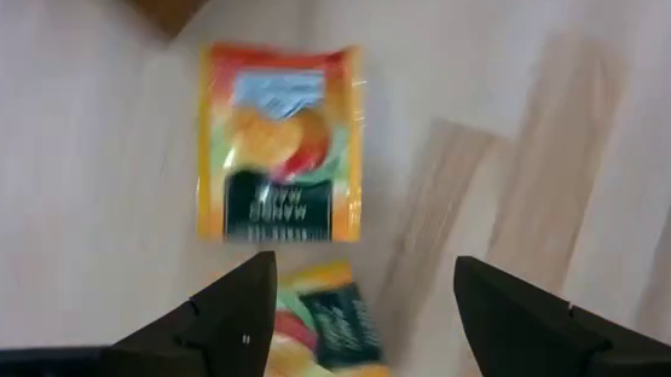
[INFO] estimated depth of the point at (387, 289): 17.0 cm
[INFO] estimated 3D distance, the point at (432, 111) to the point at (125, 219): 13.1 cm
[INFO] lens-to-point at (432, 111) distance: 16.5 cm
